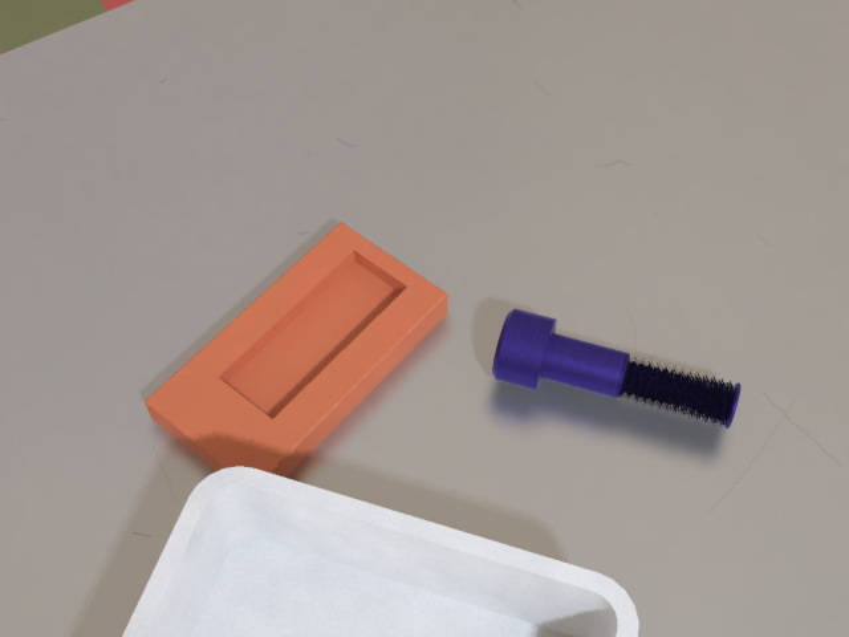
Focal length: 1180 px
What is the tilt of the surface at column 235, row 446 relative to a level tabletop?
0°
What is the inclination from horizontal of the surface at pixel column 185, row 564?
89°
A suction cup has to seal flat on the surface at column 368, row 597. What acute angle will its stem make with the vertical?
0°
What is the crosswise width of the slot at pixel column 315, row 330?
2.5 centimeters
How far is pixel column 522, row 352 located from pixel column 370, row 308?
6.0 centimeters
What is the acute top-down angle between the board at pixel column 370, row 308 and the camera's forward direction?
40°
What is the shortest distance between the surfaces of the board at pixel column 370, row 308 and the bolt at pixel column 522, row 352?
2.3 centimeters
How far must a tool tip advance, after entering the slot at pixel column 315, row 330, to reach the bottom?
0.7 centimeters
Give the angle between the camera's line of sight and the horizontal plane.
57°
